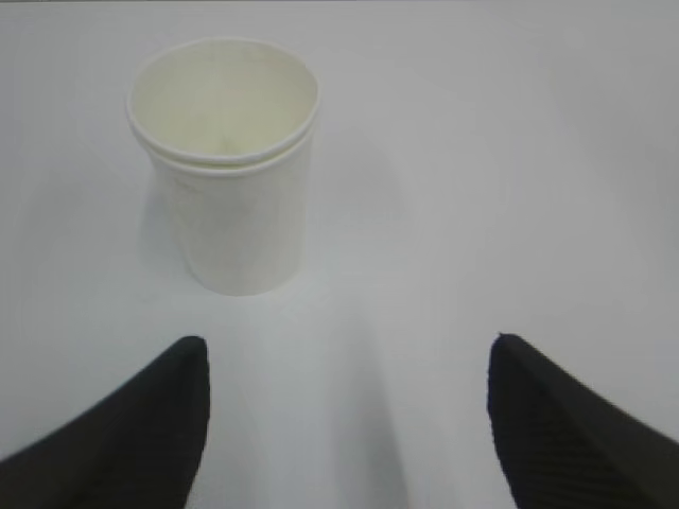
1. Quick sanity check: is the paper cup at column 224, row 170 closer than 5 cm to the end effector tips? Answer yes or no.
no
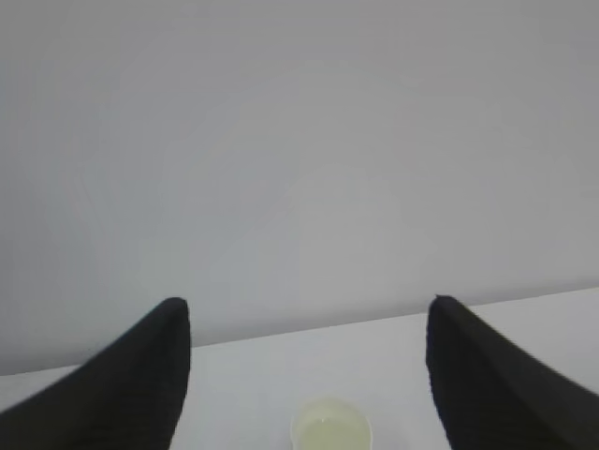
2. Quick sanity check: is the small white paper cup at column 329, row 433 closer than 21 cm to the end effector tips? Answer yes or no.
no
